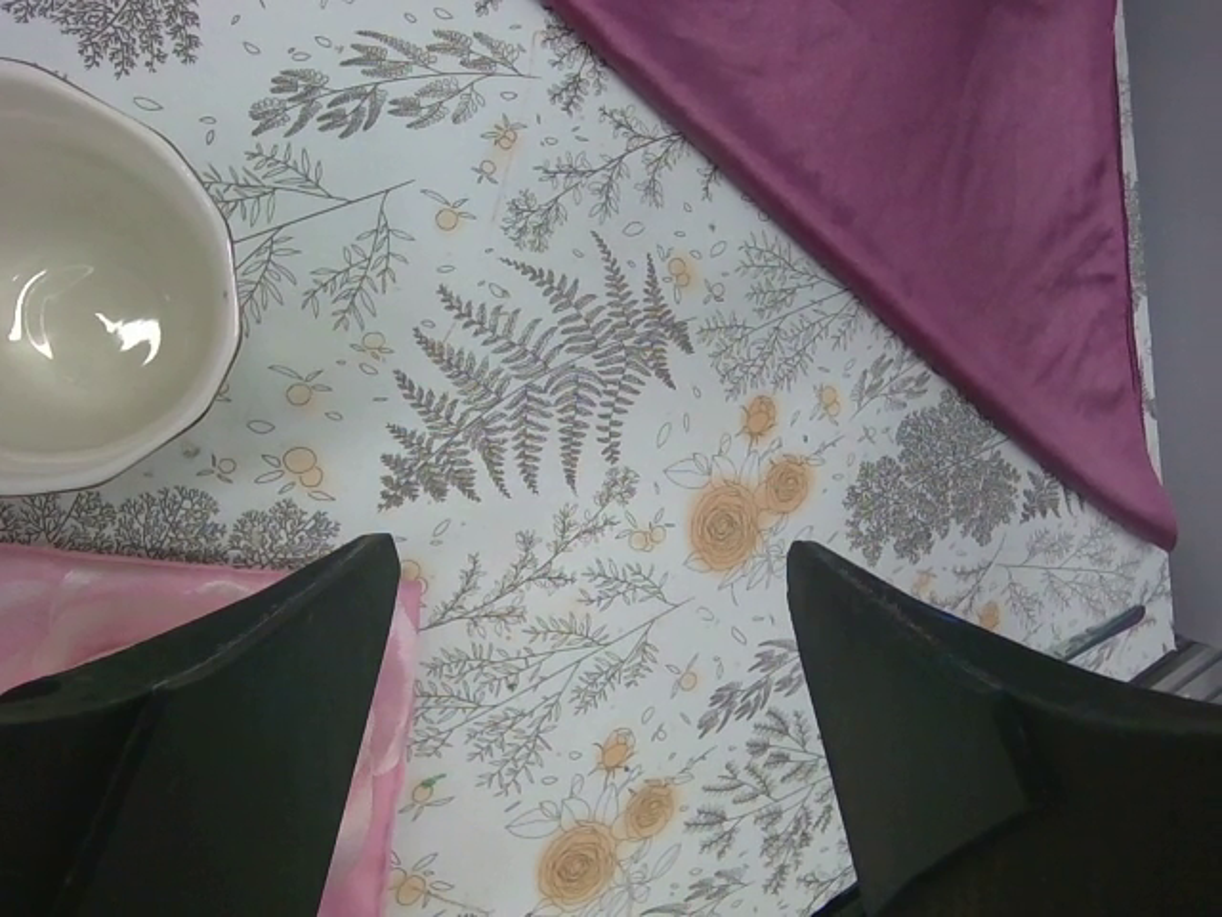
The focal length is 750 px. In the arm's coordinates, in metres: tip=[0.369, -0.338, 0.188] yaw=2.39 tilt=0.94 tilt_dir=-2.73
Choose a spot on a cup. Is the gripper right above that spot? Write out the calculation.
Cup: at (121, 323)
Spot straight below the gripper: (396, 496)
Gap right in the image ≈ -0.090 m
Gap up in the image ≈ 0.060 m
Image right, in the arm's axes = (cos(yaw), sin(yaw)) = (cos(2.39), sin(2.39)) = (-0.731, 0.683)
Image up, in the arm's axes = (-sin(yaw), cos(yaw)) = (-0.683, -0.731)
Move = gap right × image right + gap up × image up = -0.090 × (-0.731, 0.683) + 0.060 × (-0.683, -0.731) = (0.025, -0.105) m
New position = tip + move = (0.369, -0.338) + (0.025, -0.105) = (0.394, -0.443) m
Distance to move = √(0.025² + (-0.105)²) = 0.108 m
Lined up (within 0.02 m)? 0.108 ≥ 0.02, so no
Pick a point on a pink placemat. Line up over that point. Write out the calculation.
Pink placemat: at (73, 610)
Spot straight below the gripper: (396, 496)
Gap right in the image ≈ -0.105 m
Gap up in the image ≈ -0.033 m
Image right, in the arm's axes = (cos(yaw), sin(yaw)) = (cos(2.39), sin(2.39)) = (-0.731, 0.683)
Image up, in the arm's axes = (-sin(yaw), cos(yaw)) = (-0.683, -0.731)
Move = gap right × image right + gap up × image up = -0.105 × (-0.731, 0.683) + (-0.033) × (-0.683, -0.731) = (0.099, -0.048) m
New position = tip + move = (0.369, -0.338) + (0.099, -0.048) = (0.468, -0.386) m
Distance to move = √(0.099² + (-0.048)²) = 0.110 m
Lined up already (within 0.02 m)? 0.110 ≥ 0.02, so no
